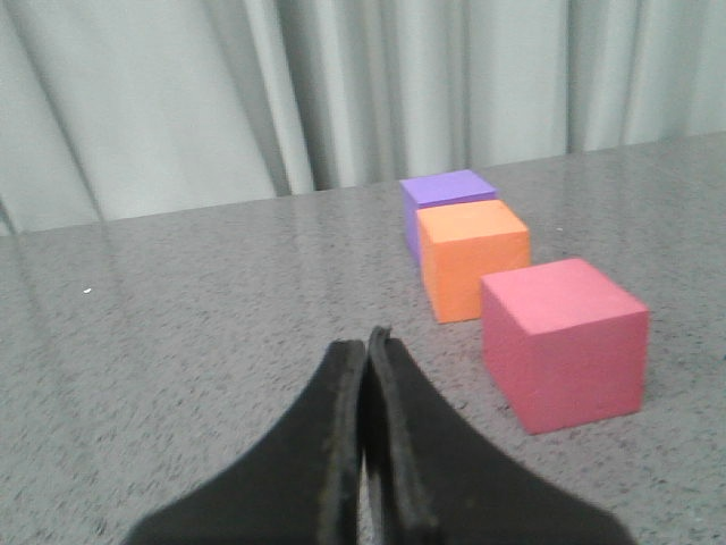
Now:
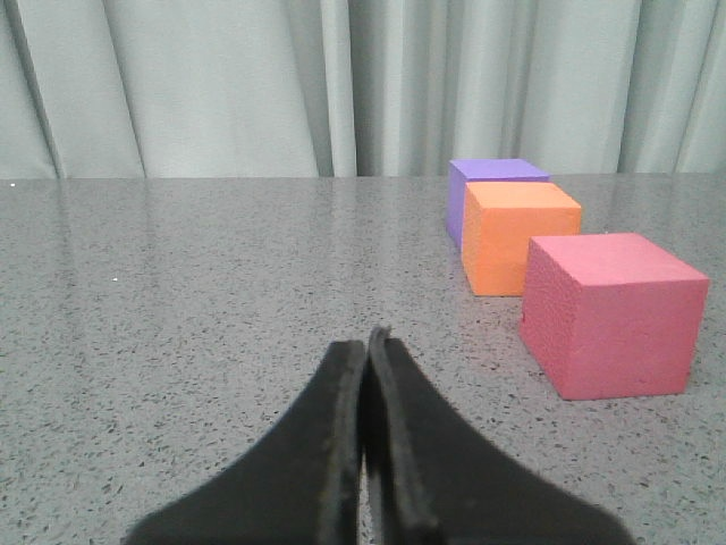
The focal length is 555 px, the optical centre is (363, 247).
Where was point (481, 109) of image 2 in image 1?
[427, 109]
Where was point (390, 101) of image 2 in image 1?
[337, 112]
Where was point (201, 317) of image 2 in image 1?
[174, 388]
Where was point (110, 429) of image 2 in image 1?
[100, 535]
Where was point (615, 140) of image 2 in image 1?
[561, 122]
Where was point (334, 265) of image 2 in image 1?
[300, 304]
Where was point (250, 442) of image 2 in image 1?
hidden
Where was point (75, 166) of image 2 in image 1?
[28, 220]
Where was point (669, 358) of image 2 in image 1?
[622, 384]
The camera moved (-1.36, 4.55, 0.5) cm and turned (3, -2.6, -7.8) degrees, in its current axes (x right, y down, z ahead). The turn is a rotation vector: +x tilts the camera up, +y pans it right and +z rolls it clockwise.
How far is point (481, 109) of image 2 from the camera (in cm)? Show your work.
Match in image 1: (427, 109)
Lens distortion: small
Corrected for the turn = (427, 109) rotated by (-3, 2.6, 7.8) degrees = (468, 150)
Shift in y = 150 - 109 = 41 px
Pixels from centre = 150 - 247 = -97 px
Depth = (focal length * move down - pixels from centre * move ahead) / shift = (555 * 4.55 - (-97) * 0.5) / 41 = (2525.25 - (-48.5)) / 41 = 2573.75 / 41 = 62.8 cm
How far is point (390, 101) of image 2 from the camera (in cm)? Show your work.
Match in image 1: (337, 112)
Lens distortion: small
Corrected for the turn = (337, 112) rotated by (-3, 2.6, 7.8) degrees = (379, 142)
Shift in y = 142 - 101 = 41 px
Pixels from centre = 142 - 247 = -105 px
Depth = (focal length * move down - pixels from centre * move ahead) / shift = (555 * 4.55 - (-105) * 0.5) / 41 = (2525.25 - (-52.5)) / 41 = 2577.75 / 41 = 62.9 cm
